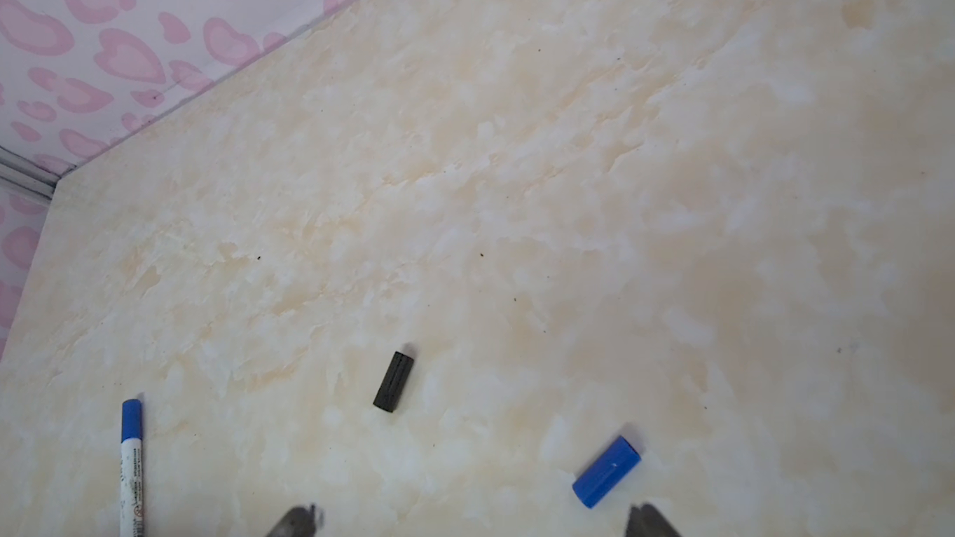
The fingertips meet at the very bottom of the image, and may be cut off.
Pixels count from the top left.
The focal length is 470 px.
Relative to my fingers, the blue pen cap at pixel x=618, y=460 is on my right.
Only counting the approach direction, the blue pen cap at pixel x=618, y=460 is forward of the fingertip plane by 9.9 centimeters.
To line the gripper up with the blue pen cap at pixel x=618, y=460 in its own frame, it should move 7.4 centimeters to the right and 9.1 centimeters down.
